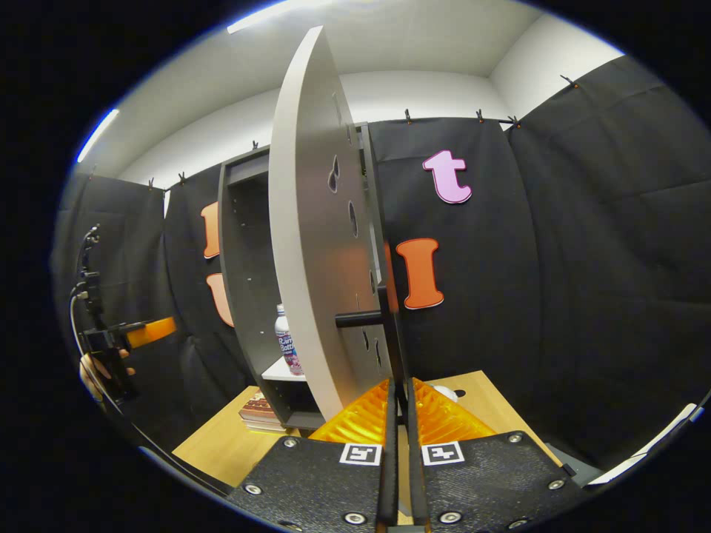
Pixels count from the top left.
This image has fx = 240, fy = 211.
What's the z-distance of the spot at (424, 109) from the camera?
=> 37.1 centimeters
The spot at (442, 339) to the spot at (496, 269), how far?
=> 13.2 centimeters
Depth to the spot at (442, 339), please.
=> 29.3 centimeters
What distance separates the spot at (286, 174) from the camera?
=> 6.1 centimeters
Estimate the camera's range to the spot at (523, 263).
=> 26.9 centimeters
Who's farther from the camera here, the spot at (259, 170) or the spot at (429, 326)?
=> the spot at (429, 326)
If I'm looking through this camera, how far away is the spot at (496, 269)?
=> 27.7 centimeters
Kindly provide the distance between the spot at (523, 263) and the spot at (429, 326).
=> 16.9 centimeters
